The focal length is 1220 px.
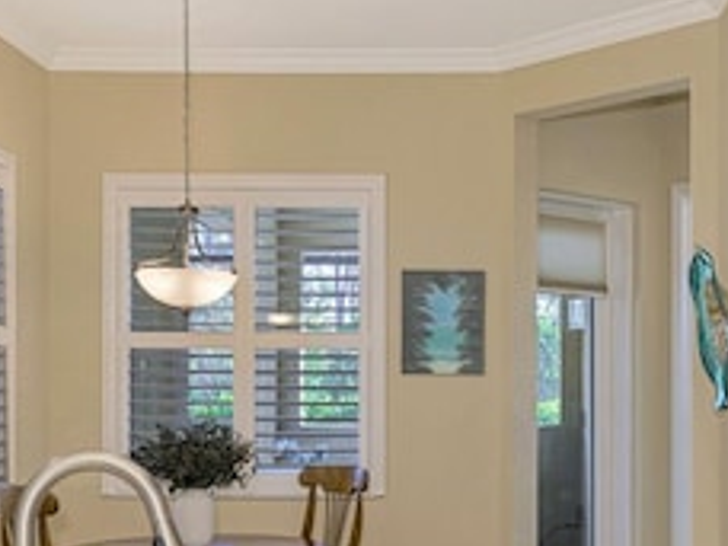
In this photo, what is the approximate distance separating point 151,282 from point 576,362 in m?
2.78

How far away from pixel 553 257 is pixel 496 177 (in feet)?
2.72

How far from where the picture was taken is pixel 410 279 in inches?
234

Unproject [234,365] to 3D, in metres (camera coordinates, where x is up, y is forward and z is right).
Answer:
(-0.46, 5.99, -0.62)

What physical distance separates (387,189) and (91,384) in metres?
1.72

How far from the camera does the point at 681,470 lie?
656cm

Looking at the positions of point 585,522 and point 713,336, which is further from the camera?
point 585,522

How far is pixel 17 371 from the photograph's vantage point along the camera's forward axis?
566 centimetres

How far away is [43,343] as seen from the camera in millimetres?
6004

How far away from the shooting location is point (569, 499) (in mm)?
6705

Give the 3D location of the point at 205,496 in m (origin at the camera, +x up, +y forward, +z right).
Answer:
(-0.85, 4.59, -0.59)

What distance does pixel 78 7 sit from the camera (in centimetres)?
550

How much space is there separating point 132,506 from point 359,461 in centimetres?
113

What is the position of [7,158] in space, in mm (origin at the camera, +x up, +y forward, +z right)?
(490, 5645, -1555)

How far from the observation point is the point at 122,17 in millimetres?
5622

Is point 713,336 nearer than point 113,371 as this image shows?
Yes

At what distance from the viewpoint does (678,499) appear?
6.51 meters

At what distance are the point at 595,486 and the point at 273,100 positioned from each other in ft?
8.91

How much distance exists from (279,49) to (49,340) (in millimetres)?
1782

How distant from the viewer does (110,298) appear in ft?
19.9

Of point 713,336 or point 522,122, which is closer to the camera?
point 713,336
